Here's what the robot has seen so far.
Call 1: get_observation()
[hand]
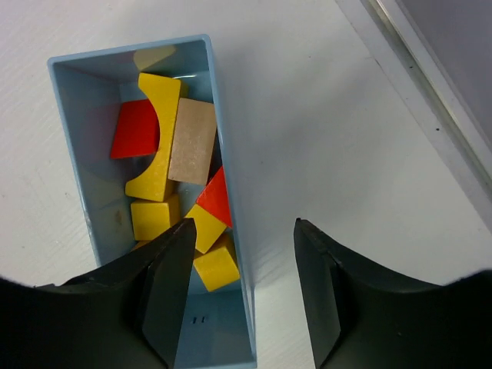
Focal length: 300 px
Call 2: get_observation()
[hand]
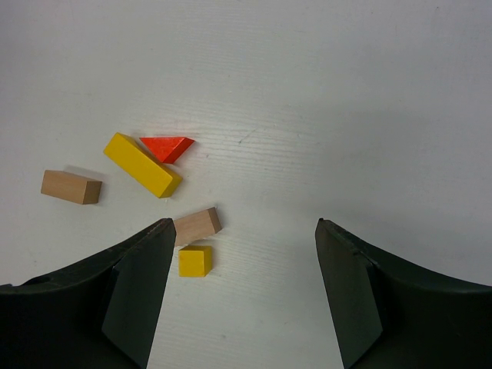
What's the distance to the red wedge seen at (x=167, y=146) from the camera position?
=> Its depth is about 0.283 meters.
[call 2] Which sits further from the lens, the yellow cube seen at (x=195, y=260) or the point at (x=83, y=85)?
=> The point at (x=83, y=85) lies farther out.
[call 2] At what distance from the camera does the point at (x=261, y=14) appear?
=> Depth: 0.293 meters.
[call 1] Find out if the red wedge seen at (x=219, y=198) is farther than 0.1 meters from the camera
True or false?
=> true
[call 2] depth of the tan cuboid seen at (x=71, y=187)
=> 0.301 meters or so.
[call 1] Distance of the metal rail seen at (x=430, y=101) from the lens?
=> Looks like 0.211 meters.
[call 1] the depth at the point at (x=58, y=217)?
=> That's 0.224 meters.
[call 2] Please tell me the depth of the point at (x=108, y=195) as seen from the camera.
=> About 0.320 meters.
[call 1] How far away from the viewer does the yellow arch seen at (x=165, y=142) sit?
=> Roughly 0.184 meters.
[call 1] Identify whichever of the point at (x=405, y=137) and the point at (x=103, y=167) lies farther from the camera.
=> That would be the point at (x=405, y=137).
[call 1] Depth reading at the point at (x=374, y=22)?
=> Close to 0.201 meters.
